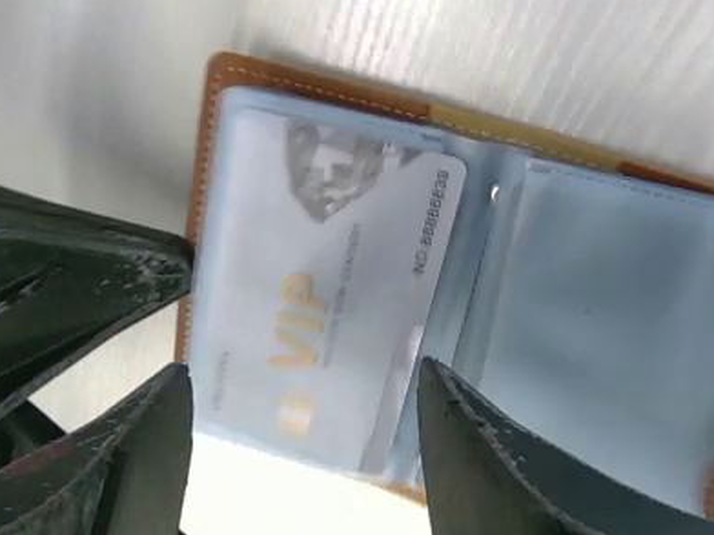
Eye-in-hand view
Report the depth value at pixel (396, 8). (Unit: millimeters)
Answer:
Around 165 mm
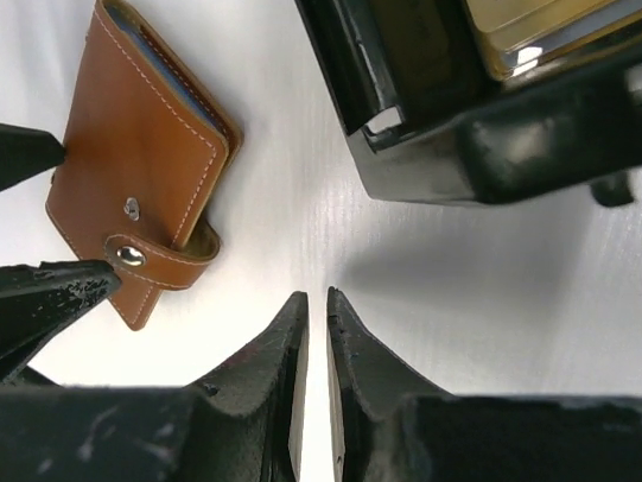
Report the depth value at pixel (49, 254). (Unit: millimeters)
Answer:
Around 262 mm
